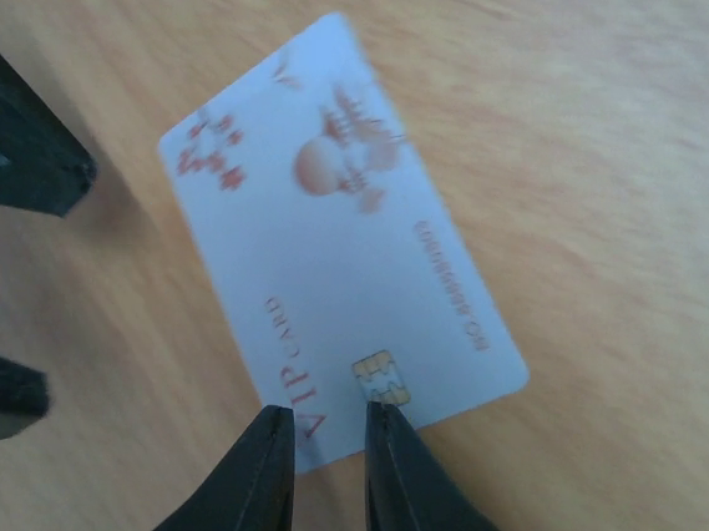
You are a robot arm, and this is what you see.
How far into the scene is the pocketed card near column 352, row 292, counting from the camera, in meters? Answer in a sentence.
The pocketed card near column 352, row 292 appears at a camera distance of 0.100m.
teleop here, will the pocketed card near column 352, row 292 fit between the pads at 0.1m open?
Yes.
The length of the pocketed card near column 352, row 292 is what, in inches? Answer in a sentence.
From one end to the other, the pocketed card near column 352, row 292 is roughly 3.3in.
